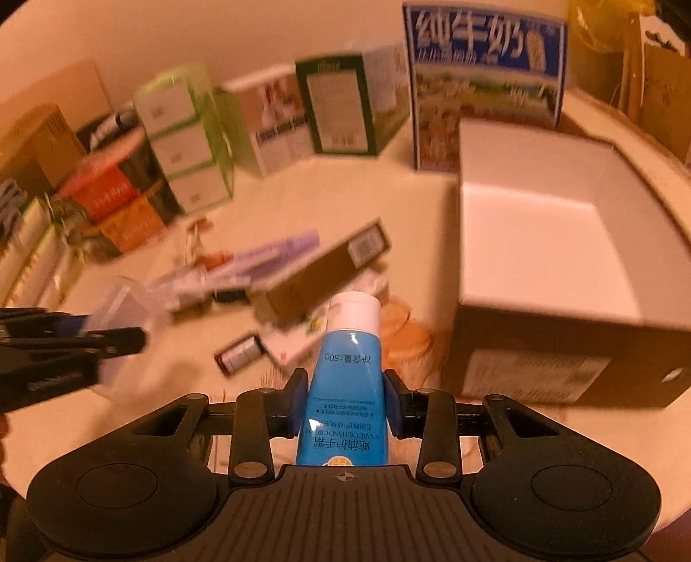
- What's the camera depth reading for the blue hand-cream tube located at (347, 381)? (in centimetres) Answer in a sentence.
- Its depth is about 12.3 cm.
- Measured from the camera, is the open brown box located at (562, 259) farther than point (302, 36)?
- No
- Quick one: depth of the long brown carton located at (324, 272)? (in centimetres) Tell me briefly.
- Depth: 29.3 cm.
